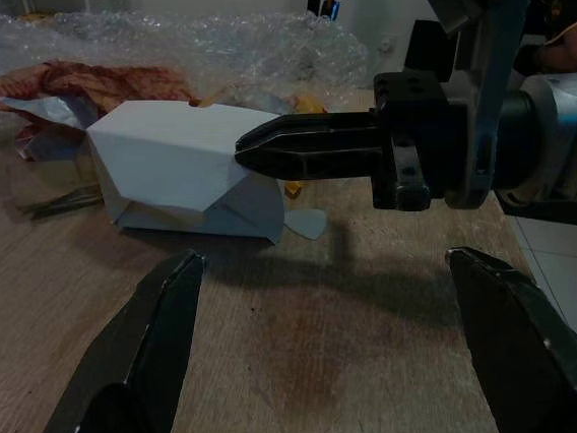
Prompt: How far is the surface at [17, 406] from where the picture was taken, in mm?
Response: approx. 166 millimeters

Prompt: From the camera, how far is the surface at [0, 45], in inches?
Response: approx. 12.2 inches

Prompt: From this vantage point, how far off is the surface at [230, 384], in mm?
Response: approx. 179 millimeters

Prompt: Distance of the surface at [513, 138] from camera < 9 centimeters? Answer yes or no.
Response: no

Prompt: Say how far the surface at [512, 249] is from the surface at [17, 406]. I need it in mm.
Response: approx. 280 millimeters

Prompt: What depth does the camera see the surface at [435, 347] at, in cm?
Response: approx. 20.2 centimeters

